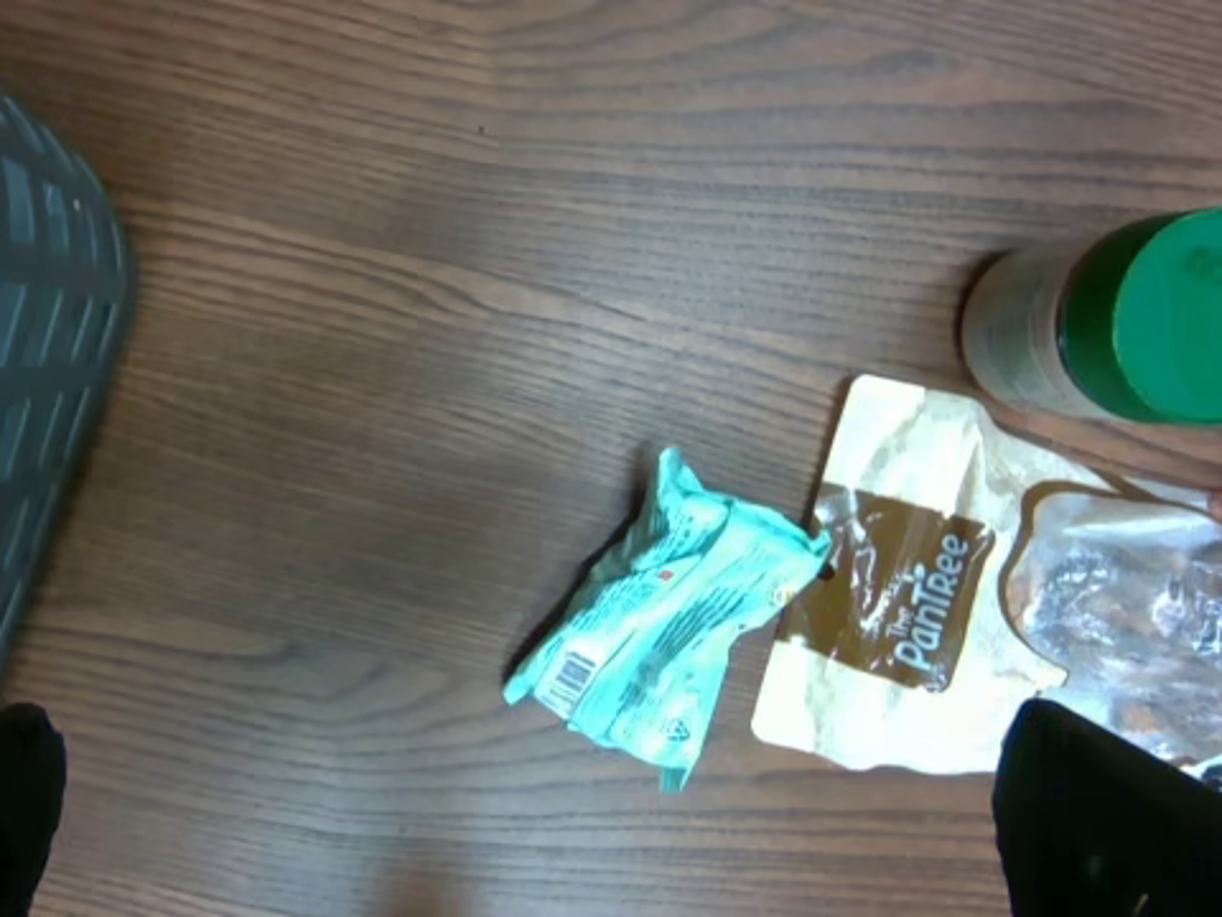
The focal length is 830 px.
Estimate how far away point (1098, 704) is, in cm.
32.8
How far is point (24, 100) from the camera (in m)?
0.315
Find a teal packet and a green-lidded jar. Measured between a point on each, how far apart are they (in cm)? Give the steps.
Teal packet: at (711, 561), depth ≈ 30.7 cm
Green-lidded jar: at (1141, 322), depth ≈ 24.7 cm
Offset in the image plane ≈ 14.0 cm
Depth offset = 30.7 - 24.7 = 6.0 cm
Straight-line distance = √(offset in the image plane² + depth offset²) = √(14.0² + 6.0²) = 15.2 cm
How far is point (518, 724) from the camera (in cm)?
34.8
